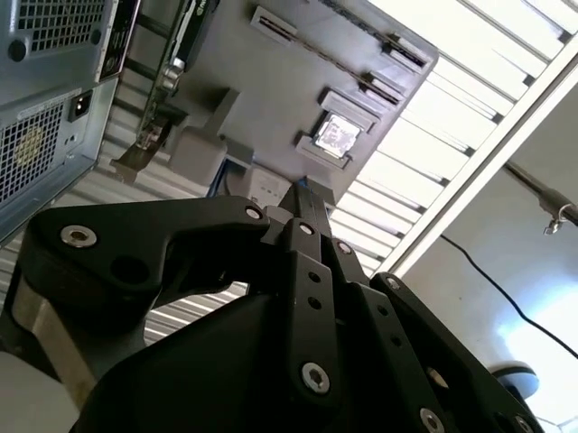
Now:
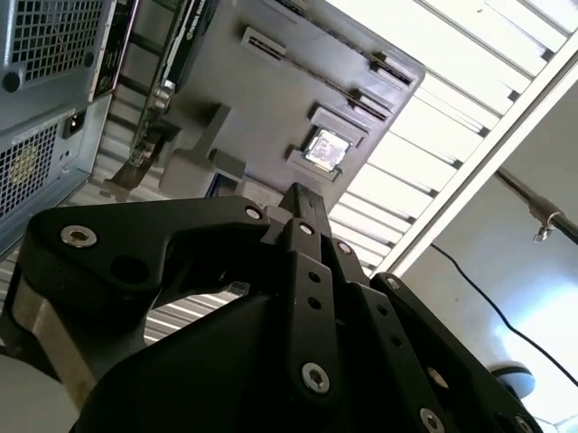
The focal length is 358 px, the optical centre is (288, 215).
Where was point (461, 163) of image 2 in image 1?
[474, 151]
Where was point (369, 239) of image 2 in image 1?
[379, 229]
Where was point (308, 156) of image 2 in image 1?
[318, 142]
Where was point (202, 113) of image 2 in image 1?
[210, 98]
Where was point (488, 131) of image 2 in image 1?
[501, 117]
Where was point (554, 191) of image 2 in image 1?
[560, 188]
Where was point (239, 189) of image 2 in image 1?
[248, 176]
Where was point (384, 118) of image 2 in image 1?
[396, 102]
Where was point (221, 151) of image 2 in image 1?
[229, 137]
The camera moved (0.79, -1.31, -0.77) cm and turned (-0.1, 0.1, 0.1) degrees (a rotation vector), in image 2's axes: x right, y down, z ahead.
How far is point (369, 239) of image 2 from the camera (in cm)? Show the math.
Same point in image 1: (379, 229)
Lens distortion: small
Corrected for the turn = (379, 229) rotated by (0.1, -0.1, -0.1) degrees = (378, 228)
Parallax in y = 228 − 239 = -11 px
Pixels from centre = 228 − 215 = 13 px
Depth = (focal length × move down − pixels from centre × move ahead) / parallax = (358 × (-1.31) − 13 × (-0.77)) / (-11) = (-468.98 − (-10.01)) / (-11) = -458.97 / (-11) = 41.7 cm
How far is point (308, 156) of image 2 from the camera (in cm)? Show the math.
Same point in image 1: (318, 142)
Lens distortion: small
Corrected for the turn = (318, 142) rotated by (0.1, -0.1, -0.1) degrees = (317, 141)
Parallax in y = 141 − 156 = -15 px
Pixels from centre = 141 − 215 = -74 px
Depth = (focal length × move down − pixels from centre × move ahead) / parallax = (358 × (-1.31) − (-74) × (-0.77)) / (-15) = (-468.98 − 56.98) / (-15) = -525.96 / (-15) = 35.1 cm
